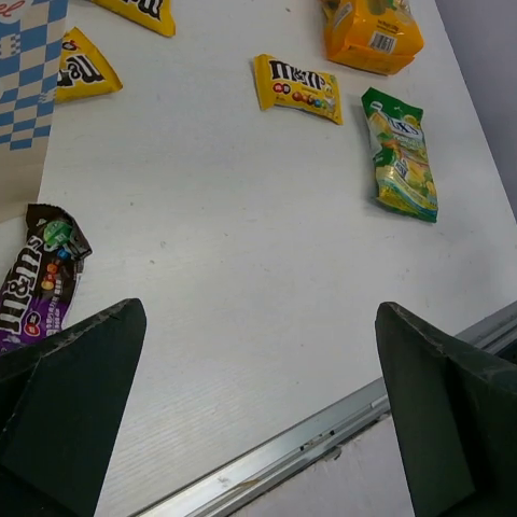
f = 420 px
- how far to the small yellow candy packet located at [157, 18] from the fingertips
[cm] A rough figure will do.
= 39
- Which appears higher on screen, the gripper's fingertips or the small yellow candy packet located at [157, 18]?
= the small yellow candy packet located at [157, 18]
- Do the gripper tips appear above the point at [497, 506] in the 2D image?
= yes
